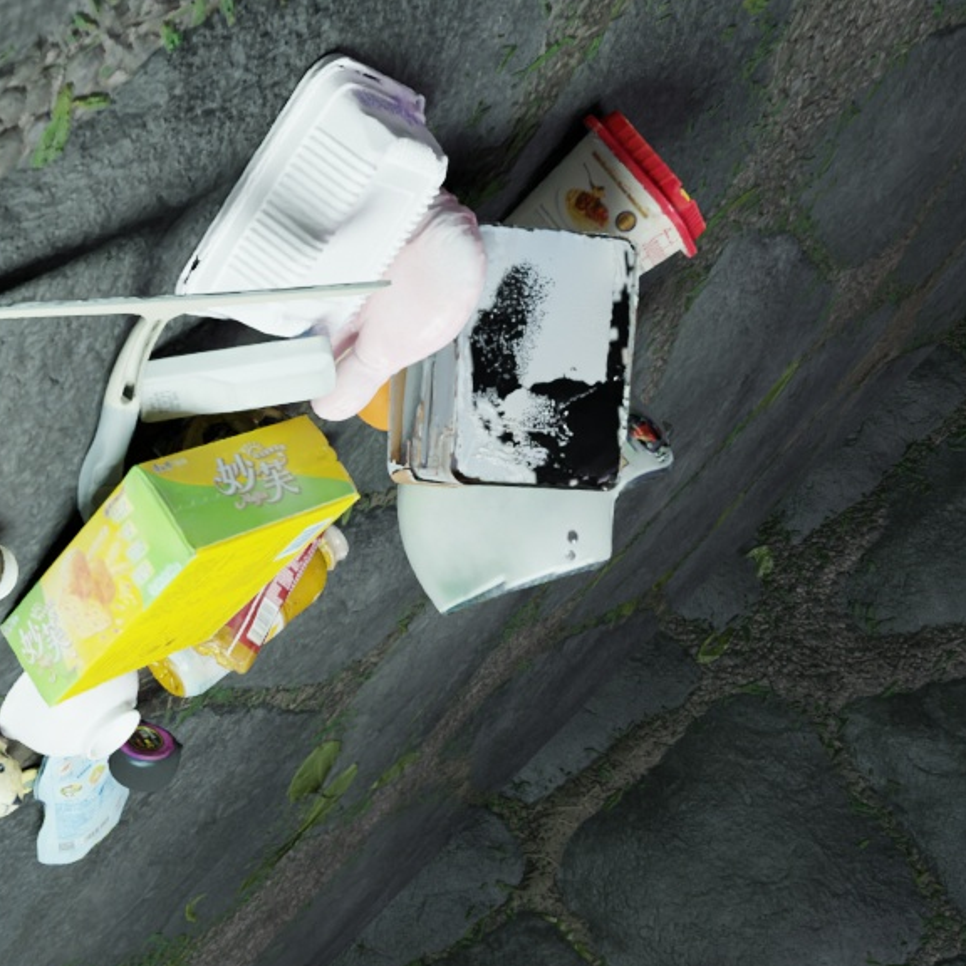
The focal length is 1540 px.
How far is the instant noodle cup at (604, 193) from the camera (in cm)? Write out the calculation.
Edges: (563, 155), (692, 258)
Physical span parallel to the image plane ≈ 12.6 cm
Span in the image = √((692 - 563)² + (258 - 155)²) = 165 px
Distance = focal length · physical span / span in the image = 1540 · 12.6 / 165 = 117.6 cm
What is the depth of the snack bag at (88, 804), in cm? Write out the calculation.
Edges: (77, 755), (77, 862)
Physical span parallel to the image plane ≈ 9.0 cm
Span in the image = 862 - 755 = 107 px
Distance = focal length · physical span / span in the image = 1540 · 9.0 / 107 = 129.5 cm
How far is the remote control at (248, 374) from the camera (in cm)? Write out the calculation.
Edges: (136, 395), (333, 365)
Physical span parallel to the image plane ≈ 12.3 cm
Span in the image = √((333 - 136)² + (395 - 365)²) = 199 px
Distance = focal length · physical span / span in the image = 1540 · 12.3 / 199 = 95.2 cm
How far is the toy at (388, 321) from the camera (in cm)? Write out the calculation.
Edges: (474, 215), (325, 420)
Physical span parallel to the image plane ≈ 16.4 cm
Span in the image = √((474 - 325)² + (420 - 215)²) = 253 px
Distance = focal length · physical span / span in the image = 1540 · 16.4 / 253 = 99.8 cm
